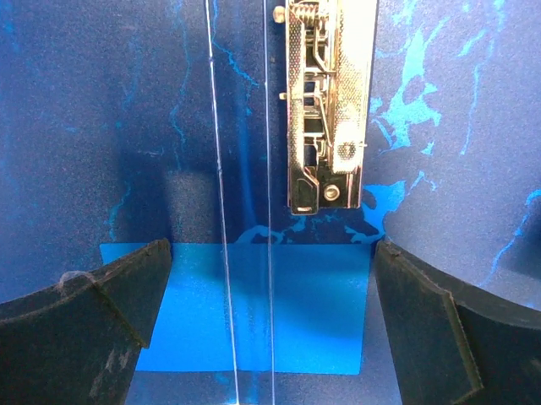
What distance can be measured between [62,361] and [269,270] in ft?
0.291

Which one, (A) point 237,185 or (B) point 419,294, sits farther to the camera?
(A) point 237,185

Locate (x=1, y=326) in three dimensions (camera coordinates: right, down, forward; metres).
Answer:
(-0.046, 0.021, 0.065)

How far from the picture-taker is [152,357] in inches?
7.08

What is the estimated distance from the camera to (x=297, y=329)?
6.63 inches

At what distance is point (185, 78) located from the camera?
0.419 feet

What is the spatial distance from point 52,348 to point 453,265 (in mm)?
144

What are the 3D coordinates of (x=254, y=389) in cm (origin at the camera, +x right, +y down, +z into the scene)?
(-0.8, 9.5, 18.5)

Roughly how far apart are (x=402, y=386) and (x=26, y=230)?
15.6 cm

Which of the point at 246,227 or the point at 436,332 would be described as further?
the point at 246,227

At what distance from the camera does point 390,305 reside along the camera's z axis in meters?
0.125

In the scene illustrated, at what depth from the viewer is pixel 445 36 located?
118 millimetres

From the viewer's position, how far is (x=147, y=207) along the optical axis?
14.8 cm

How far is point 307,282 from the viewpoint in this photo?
0.518ft

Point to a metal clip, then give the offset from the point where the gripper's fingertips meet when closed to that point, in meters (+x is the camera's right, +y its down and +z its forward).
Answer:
(326, 101), offset (0.019, -0.053, -0.026)

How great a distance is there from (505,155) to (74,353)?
0.150 metres

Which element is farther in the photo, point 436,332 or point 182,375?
point 182,375

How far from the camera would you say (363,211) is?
0.471ft
